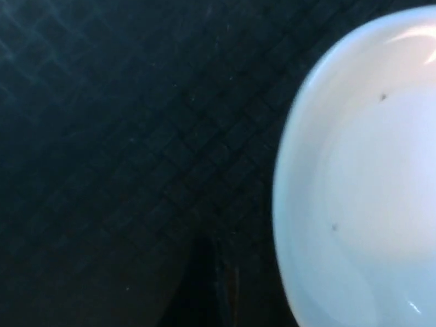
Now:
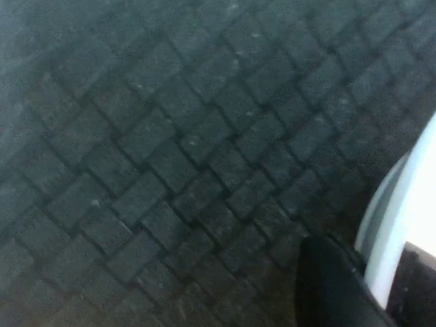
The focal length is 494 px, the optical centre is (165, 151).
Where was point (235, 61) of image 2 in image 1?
[215, 42]
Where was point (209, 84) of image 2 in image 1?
[199, 59]
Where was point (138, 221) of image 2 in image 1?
[160, 150]
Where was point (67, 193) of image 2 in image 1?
[113, 132]
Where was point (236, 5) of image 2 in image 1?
[212, 6]
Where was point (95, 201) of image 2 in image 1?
[131, 137]
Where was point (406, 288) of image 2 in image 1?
on the gripper
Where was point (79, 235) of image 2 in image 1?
[122, 159]
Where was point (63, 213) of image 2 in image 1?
[112, 145]
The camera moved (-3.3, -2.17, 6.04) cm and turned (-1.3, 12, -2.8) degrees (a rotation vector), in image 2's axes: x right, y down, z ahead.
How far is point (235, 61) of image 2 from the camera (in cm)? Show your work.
In image 1: (215, 42)
Lens distortion: small
Without the rotation = (215, 42) rotated by (1.3, -12, 2.8) degrees = (117, 30)
Disparity in x = 117 - 235 = -118 px
Pixels from centre = 117 - 165 = -48 px
Depth = (focal length × move right - pixels from centre × move ahead) / disparity = (494 × (-3.3) - (-48) × 6.04) / (-118) = (-1630.2 - (-289.92)) / (-118) = -1340.28 / (-118) = 11.4 cm
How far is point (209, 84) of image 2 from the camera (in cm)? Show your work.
In image 1: (199, 59)
Lens distortion: small
Without the rotation = (199, 59) rotated by (1.3, -12, 2.8) degrees = (100, 46)
Disparity in x = 100 - 209 = -109 px
Pixels from centre = 100 - 165 = -65 px
Depth = (focal length × move right - pixels from centre × move ahead) / disparity = (494 × (-3.3) - (-65) × 6.04) / (-109) = (-1630.2 - (-392.6)) / (-109) = -1237.6 / (-109) = 11.4 cm
